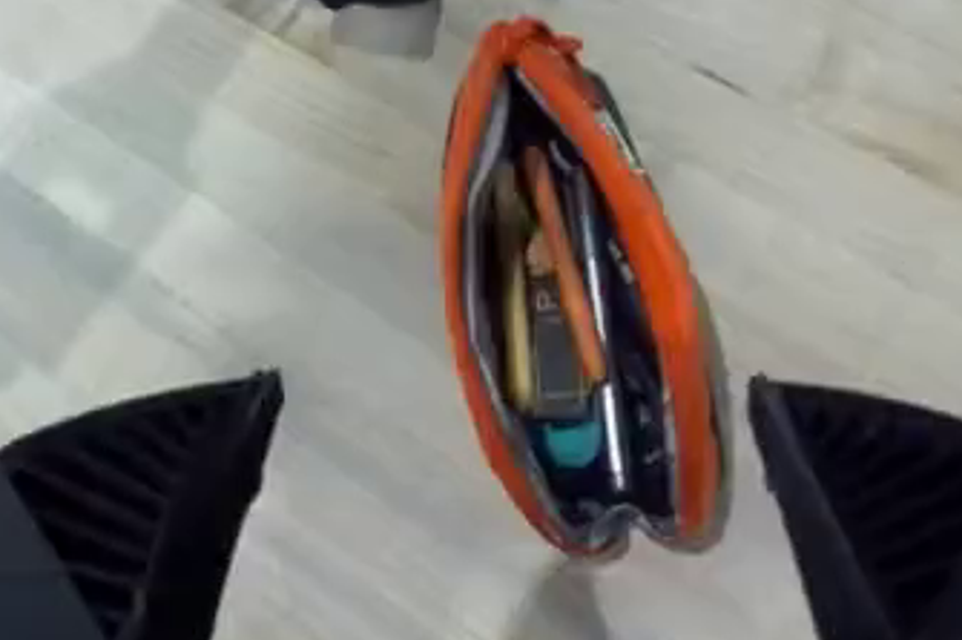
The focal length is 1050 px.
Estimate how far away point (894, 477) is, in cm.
14.4
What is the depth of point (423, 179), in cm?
50.9
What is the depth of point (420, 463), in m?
0.471
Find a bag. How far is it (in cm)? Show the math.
Location: (578, 291)
Edge pixels: (511, 22), (626, 537)
Span in pixels = sqrt((626 - 511)**2 + (537 - 22)**2) = 528 px
Physical span ~ 21.3 cm
Distance from the camera = focal length * physical span / span in pixels = 1050 * 21.3 / 528 = 42.4 cm
